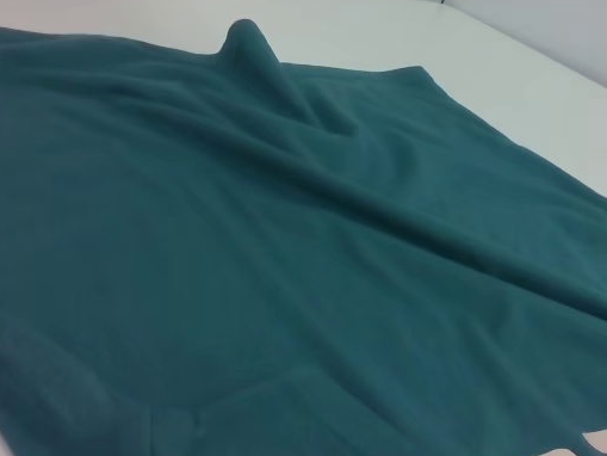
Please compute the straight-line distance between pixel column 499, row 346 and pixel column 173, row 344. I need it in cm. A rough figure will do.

16 cm

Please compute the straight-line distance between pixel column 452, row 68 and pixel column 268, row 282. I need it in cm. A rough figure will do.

54 cm

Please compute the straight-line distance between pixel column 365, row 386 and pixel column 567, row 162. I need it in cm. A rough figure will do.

41 cm

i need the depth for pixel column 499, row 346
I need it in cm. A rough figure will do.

34 cm

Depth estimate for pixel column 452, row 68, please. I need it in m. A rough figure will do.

0.81 m

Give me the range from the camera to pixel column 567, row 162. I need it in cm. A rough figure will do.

63 cm

